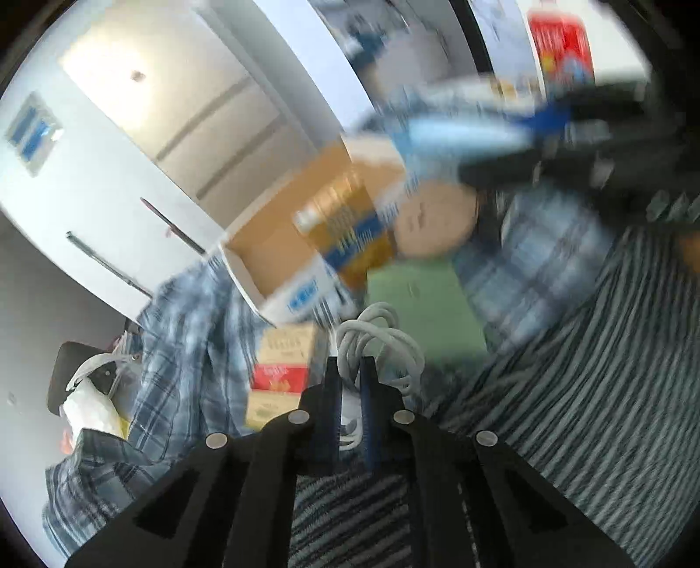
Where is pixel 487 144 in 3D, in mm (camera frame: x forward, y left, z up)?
(89, -57, 63)

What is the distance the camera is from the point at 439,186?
0.209 meters

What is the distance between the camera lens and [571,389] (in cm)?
9.7

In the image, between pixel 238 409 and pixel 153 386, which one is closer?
pixel 238 409

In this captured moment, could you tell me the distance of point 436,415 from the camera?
0.137m

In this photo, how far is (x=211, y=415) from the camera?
21.8cm

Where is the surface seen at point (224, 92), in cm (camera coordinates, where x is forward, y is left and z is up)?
(74.2, 49.3, 79.3)

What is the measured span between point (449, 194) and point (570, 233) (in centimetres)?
11.0

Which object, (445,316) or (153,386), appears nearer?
(445,316)

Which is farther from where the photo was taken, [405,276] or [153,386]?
[153,386]

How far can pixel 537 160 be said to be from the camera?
7.3 cm

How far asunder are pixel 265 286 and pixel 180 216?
141.8cm

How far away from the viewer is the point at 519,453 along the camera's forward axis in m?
0.096

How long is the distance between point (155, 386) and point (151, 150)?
94.8cm

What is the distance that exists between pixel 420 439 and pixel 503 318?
0.418ft

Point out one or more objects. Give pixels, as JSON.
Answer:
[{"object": "coiled white cable", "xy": [381, 345]}]

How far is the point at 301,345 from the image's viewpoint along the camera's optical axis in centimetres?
20.1

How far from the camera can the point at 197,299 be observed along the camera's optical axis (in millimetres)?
360
